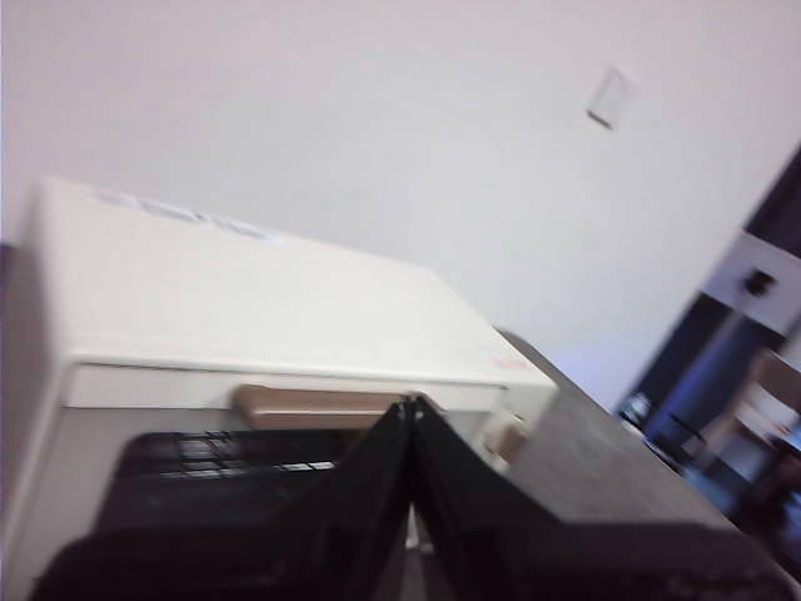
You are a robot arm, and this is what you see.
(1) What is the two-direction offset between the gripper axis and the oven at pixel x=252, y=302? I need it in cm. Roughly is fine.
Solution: Left 10 cm, then down 5 cm
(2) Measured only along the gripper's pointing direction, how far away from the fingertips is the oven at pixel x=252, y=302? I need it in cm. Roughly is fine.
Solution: Approx. 22 cm
